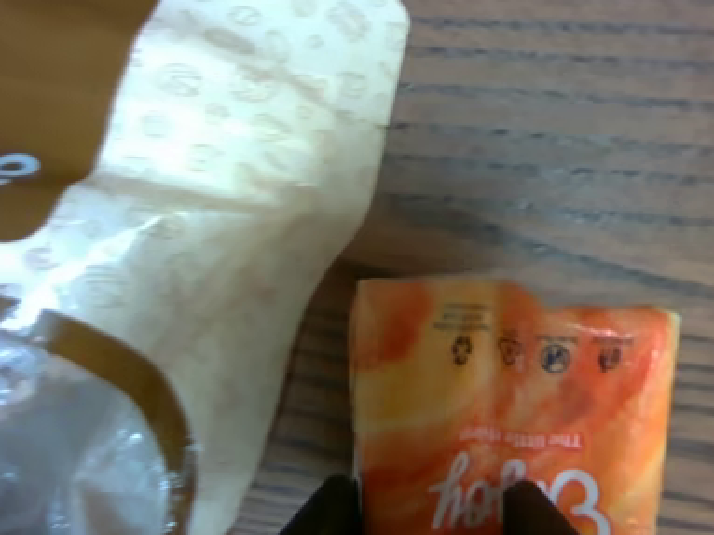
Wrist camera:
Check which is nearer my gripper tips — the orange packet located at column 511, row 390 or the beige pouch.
the orange packet
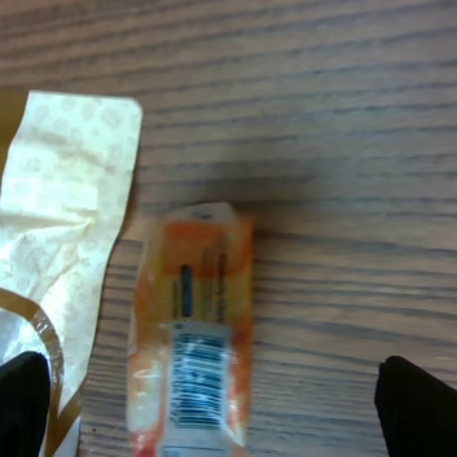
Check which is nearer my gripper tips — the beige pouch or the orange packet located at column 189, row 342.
the orange packet
